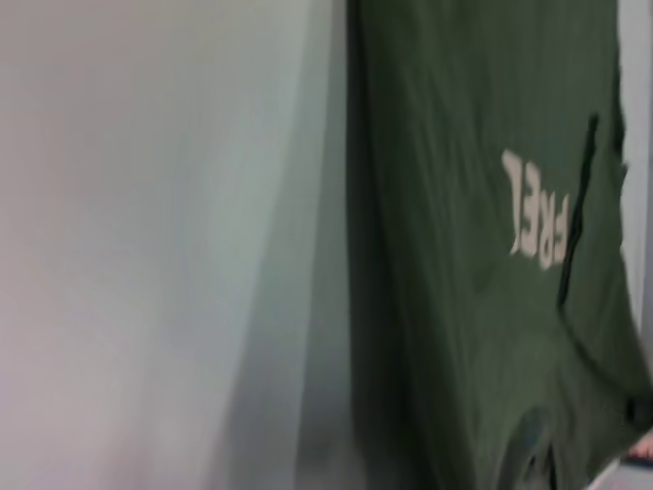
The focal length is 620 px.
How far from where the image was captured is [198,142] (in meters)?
0.14

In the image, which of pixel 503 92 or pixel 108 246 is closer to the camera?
pixel 108 246

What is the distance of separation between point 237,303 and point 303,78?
68 mm

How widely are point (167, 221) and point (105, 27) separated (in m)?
0.04

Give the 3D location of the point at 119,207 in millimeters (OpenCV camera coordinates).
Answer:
(-40, -8, 124)

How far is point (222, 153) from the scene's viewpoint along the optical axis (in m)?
0.15

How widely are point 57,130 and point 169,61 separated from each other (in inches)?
1.28

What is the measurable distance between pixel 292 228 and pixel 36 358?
7.9 centimetres

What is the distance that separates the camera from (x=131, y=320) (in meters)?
0.13

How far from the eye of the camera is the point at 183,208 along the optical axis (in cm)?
13.8

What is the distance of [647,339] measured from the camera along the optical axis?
815mm

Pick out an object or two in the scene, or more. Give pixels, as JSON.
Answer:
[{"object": "shirt", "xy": [459, 306]}]

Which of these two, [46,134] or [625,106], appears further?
[625,106]

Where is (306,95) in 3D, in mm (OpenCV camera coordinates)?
(-4, -44, 177)

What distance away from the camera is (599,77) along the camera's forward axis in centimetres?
51.4

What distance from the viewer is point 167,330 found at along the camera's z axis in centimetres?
13.5

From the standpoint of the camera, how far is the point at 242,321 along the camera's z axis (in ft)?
0.51

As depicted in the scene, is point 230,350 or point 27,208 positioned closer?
point 27,208
